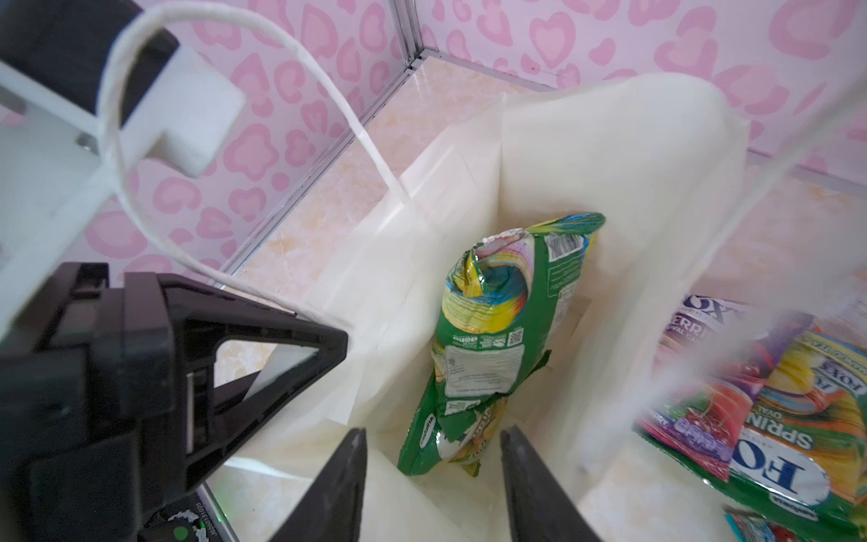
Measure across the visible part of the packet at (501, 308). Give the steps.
Actual size ≈ 18.2 cm
Opposite edges: (438, 462), (535, 225)
Size in the image = √((535 - 438)² + (462 - 225)²) = 256 px
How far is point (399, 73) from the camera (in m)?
0.643
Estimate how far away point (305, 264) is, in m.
0.473
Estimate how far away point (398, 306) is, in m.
0.185
